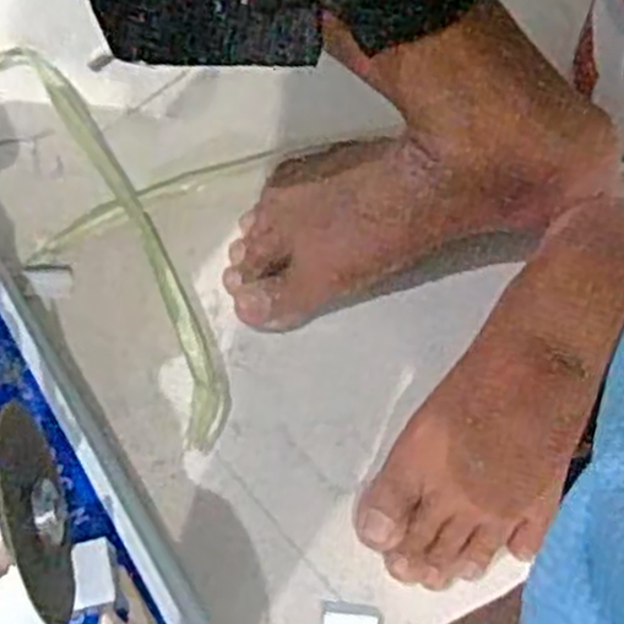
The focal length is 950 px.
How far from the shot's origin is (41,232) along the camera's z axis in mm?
646

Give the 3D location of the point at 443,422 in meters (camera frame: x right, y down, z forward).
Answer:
(0.075, 0.063, 0.535)

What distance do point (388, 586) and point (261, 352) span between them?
0.166 meters

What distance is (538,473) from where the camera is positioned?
20.52 inches

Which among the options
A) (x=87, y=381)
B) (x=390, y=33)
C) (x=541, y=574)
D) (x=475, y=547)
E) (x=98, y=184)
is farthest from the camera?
(x=98, y=184)

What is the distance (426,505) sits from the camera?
54.2 cm

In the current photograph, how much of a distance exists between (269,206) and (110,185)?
109 mm

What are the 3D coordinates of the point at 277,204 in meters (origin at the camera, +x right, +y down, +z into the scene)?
(-0.022, -0.068, 0.611)

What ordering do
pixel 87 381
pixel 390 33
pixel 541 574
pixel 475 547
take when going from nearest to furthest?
pixel 541 574, pixel 390 33, pixel 475 547, pixel 87 381

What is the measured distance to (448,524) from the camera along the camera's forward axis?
53.9cm

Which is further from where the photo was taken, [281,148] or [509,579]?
[281,148]

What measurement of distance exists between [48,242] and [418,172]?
0.259 metres

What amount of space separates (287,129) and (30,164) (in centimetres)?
17.8

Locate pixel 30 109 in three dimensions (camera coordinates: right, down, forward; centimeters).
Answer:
(-19.5, -13.9, 67.1)

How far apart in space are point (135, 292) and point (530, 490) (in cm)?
28.0

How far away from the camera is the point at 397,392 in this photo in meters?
0.592

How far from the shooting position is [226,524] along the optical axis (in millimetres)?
563

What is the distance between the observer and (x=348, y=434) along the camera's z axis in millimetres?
584

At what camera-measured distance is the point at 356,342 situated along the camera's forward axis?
606mm

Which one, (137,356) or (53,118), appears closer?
(137,356)

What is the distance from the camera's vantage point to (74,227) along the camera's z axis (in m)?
0.637

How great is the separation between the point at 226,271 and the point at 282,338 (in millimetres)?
59

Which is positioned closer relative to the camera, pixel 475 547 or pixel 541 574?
pixel 541 574
